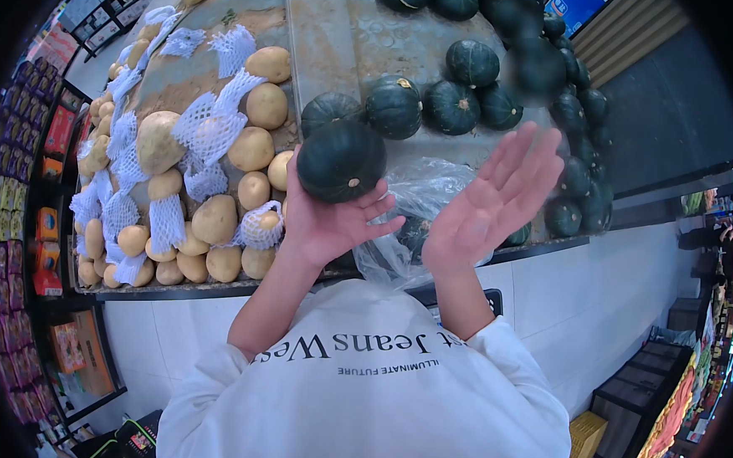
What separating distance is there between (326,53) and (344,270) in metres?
0.367

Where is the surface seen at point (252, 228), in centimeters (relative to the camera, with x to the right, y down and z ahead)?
(-16.6, -0.3, 35.0)

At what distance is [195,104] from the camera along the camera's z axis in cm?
26.5

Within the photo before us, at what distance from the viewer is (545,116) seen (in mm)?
443

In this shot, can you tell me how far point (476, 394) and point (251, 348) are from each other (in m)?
0.279

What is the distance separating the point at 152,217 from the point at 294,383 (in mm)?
374

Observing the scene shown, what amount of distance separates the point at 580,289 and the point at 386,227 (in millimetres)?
2184

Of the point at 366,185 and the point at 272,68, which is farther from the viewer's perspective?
the point at 272,68

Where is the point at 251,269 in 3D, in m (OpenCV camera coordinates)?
(-0.191, 0.066, 0.394)

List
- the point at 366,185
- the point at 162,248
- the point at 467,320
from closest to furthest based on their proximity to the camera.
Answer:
1. the point at 366,185
2. the point at 467,320
3. the point at 162,248

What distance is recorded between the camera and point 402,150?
16.76 inches

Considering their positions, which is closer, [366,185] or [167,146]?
[366,185]

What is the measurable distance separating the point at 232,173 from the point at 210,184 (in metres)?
0.047

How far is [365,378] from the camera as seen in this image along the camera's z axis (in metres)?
0.195

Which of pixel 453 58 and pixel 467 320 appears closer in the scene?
pixel 467 320

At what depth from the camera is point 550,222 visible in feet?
1.663

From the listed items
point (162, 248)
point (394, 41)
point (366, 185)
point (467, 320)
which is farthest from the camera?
point (394, 41)

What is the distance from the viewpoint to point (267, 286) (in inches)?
11.39

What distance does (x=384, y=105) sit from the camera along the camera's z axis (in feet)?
1.067

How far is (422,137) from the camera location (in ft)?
1.393

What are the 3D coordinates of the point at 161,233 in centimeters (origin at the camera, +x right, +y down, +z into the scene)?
(-34.4, 0.3, 33.2)

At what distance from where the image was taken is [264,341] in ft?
0.951

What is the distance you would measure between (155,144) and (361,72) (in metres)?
0.347
